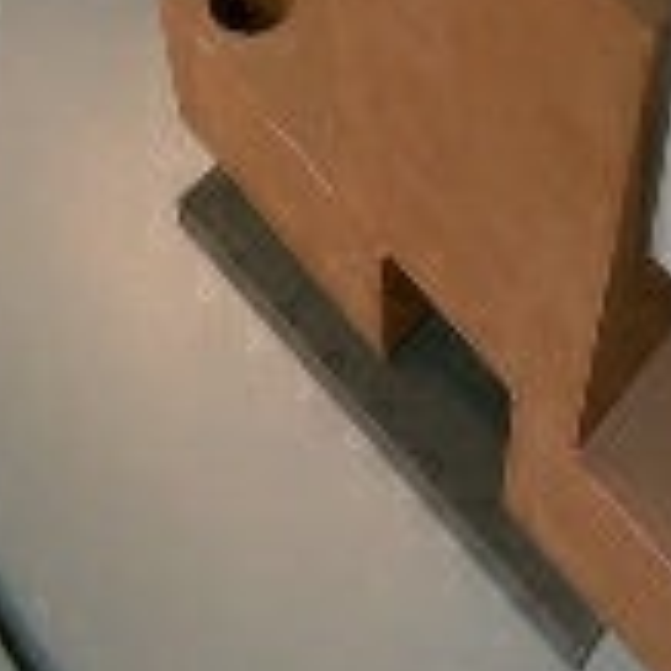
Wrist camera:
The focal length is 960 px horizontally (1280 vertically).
1. Check which of the point at (667,144) and the point at (76,76) is farther from the camera.
A. the point at (76,76)
B. the point at (667,144)
A
2. Estimate the true distance between the point at (563,581) and the point at (409,212).
A. 9.9 cm
B. 15.6 cm
C. 6.3 cm
D. 4.0 cm
C
3. The point at (667,433) and the point at (224,323): which is further from the camera?
A. the point at (667,433)
B. the point at (224,323)
B
4. quick q: the point at (563,581) under 30 cm from the cam?
A. No
B. Yes
B
5. How much greater is the camera distance to the point at (261,212) than to the point at (409,212)?
A. 24.6 cm
B. 14.8 cm
C. 8.9 cm
D. 5.4 cm
D
